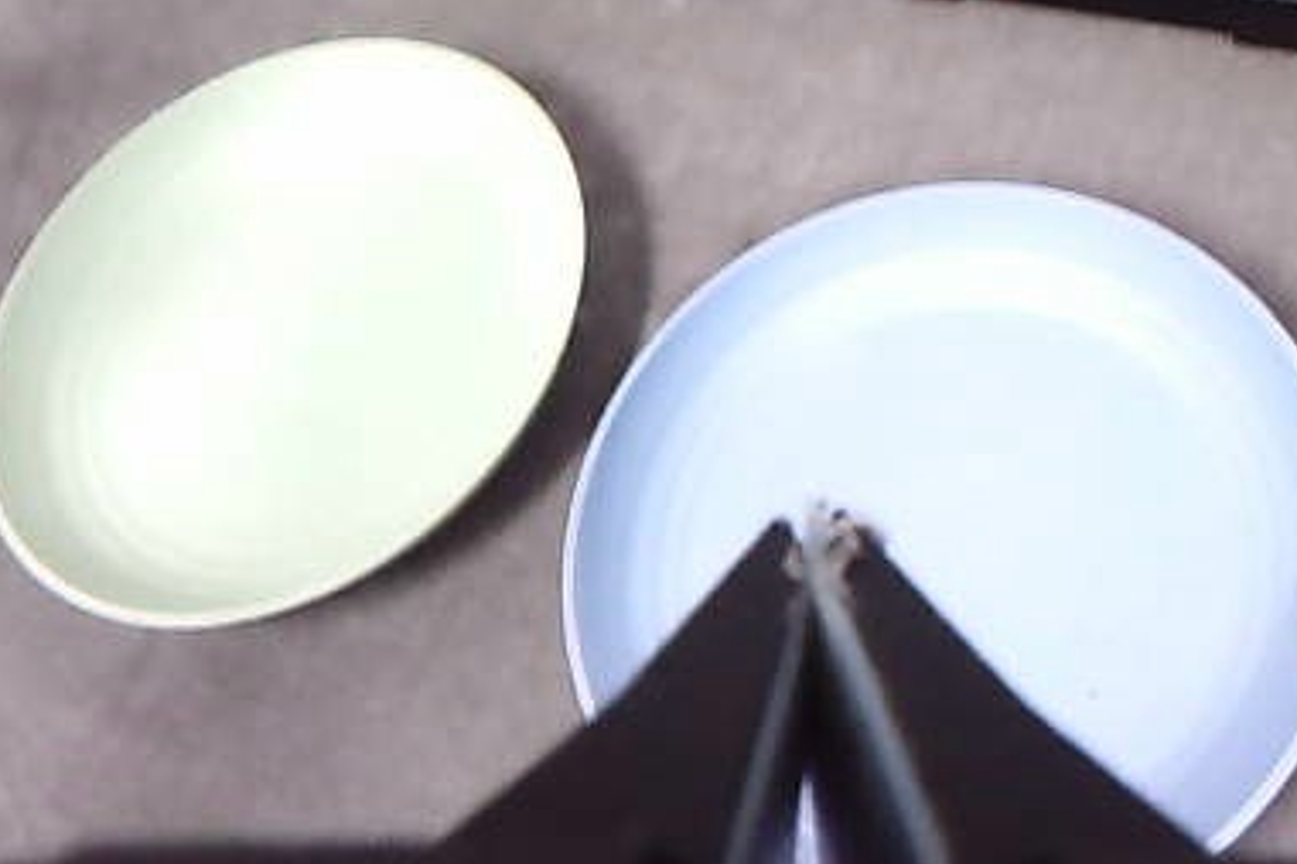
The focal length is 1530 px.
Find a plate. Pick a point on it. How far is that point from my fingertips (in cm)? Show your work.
Where the fingertips would meet: at (828, 554), depth ≈ 13.4 cm
Plate: at (274, 339), depth ≈ 49.7 cm
Ahead = object depth - fingertip depth = 49.7 - 13.4 = 36.3 cm
Right of the fingertips ≈ -17.9 cm
Down from the fingertips ≈ 0.1 cm
Straight-line distance = √(ahead² + right² + down²) = √(36.3² + (-17.9)² + 0.1²) = 40.5 cm
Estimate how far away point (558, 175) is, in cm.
48.2
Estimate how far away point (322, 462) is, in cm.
46.9
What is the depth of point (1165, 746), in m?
0.37
